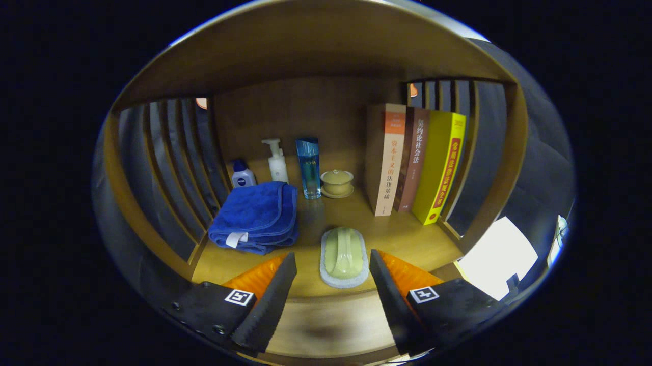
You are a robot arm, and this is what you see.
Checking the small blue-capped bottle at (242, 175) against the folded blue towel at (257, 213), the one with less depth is the folded blue towel.
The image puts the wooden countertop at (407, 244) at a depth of 0.28 m.
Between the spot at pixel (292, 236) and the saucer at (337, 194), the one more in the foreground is the spot at pixel (292, 236).
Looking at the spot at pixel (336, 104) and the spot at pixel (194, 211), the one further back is the spot at pixel (336, 104).
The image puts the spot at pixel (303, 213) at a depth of 0.39 m.
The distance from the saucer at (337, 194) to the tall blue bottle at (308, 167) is 0.11 m.
